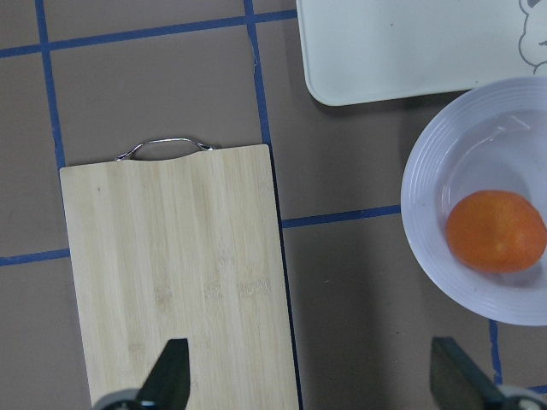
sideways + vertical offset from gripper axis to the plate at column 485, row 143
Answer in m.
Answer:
0.219 to the right and 0.098 up
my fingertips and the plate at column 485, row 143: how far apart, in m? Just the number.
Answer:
0.375
